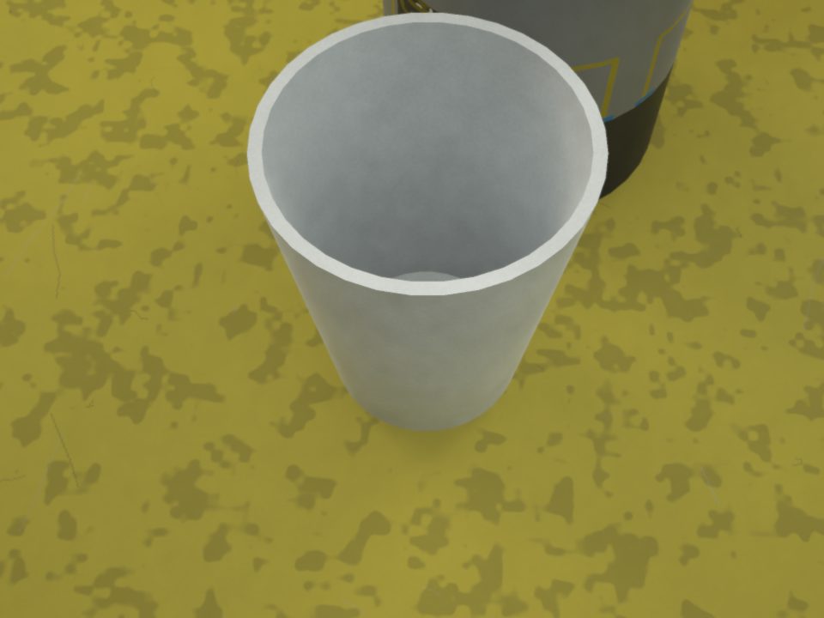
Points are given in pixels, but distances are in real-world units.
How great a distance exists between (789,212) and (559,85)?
0.126m

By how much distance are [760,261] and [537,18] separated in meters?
0.112

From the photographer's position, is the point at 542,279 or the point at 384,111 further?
the point at 384,111

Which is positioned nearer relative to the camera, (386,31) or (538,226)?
(386,31)

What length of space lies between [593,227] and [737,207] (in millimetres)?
46

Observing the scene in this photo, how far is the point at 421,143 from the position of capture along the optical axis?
25.3 centimetres

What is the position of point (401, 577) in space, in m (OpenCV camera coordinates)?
(-0.003, 0.069, 0.253)

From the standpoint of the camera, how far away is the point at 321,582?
0.829ft

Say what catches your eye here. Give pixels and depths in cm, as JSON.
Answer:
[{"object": "cup", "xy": [427, 200], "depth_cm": 27.0}]

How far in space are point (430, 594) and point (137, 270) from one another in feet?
0.430

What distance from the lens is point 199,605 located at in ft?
0.821

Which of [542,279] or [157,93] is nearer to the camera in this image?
[542,279]

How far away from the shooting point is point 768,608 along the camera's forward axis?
0.248 m

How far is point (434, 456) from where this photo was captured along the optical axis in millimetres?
270

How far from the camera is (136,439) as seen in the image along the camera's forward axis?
273 mm

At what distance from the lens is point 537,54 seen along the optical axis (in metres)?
0.218

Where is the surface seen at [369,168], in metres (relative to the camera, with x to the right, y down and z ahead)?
(-0.011, -0.036, 0.255)

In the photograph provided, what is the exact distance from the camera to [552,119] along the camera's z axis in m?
0.225
